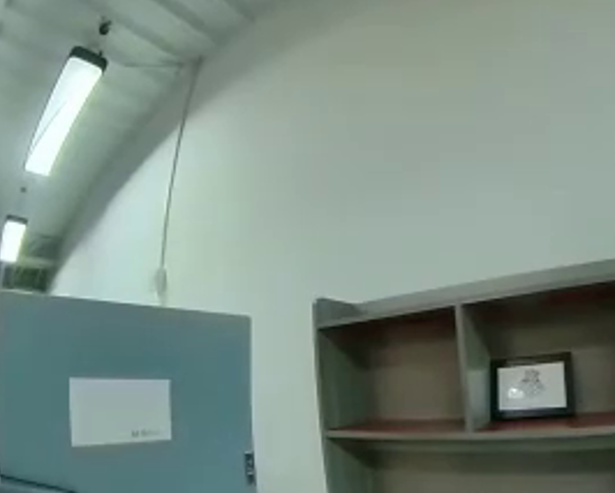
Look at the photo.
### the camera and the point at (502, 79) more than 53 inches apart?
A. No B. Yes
A.

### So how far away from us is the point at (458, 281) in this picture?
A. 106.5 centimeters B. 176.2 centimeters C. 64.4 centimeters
C.

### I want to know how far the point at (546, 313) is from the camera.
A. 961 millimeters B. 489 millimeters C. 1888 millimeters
B.

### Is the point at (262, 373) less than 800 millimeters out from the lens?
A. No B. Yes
A.

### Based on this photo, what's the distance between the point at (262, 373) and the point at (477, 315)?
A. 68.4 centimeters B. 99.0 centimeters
A.

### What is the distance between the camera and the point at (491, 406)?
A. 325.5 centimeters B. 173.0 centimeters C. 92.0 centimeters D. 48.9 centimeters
D.

